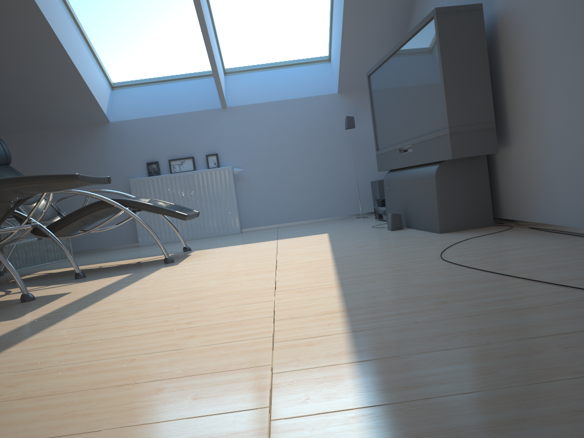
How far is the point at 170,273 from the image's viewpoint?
326 cm

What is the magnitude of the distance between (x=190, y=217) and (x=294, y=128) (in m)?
2.36

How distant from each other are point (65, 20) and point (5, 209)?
2.56 m

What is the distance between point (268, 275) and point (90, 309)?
88 centimetres

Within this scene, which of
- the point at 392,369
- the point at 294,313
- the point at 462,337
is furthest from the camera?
the point at 294,313

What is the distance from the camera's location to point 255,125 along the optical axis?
6019 millimetres

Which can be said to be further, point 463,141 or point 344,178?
point 344,178

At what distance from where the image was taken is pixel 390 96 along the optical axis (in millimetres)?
4267

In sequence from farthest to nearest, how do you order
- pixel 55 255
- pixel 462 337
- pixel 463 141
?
pixel 55 255, pixel 463 141, pixel 462 337

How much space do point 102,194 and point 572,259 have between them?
5.23 metres

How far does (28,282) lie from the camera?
3.80 meters

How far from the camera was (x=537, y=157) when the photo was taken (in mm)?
2969

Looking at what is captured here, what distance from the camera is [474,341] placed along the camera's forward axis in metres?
1.25

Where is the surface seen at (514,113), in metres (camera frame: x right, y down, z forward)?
(1.40, -0.66, 3.18)

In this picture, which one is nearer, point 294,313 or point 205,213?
point 294,313

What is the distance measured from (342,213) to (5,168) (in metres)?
3.56

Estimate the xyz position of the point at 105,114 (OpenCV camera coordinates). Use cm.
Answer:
(-216, -120, 584)

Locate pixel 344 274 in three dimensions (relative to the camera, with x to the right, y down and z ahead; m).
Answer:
(0.25, 0.26, 2.41)

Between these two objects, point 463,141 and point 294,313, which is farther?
point 463,141

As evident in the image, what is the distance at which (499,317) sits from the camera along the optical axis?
142 cm

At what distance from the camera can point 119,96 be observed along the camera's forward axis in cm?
615

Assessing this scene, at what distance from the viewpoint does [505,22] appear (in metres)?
3.14

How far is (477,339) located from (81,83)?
17.0 ft
